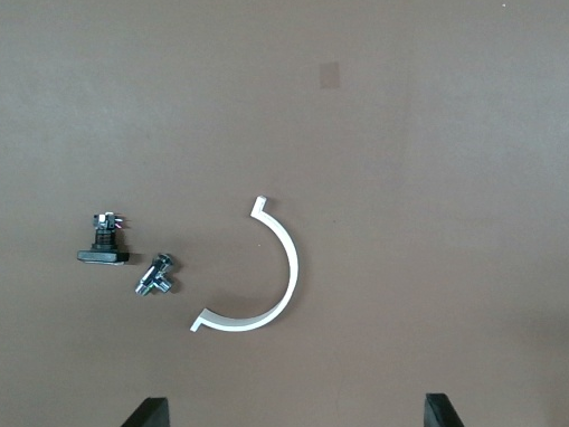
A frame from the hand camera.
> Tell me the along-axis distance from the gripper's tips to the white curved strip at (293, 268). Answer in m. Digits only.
0.379
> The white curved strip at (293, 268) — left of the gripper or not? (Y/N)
Y.
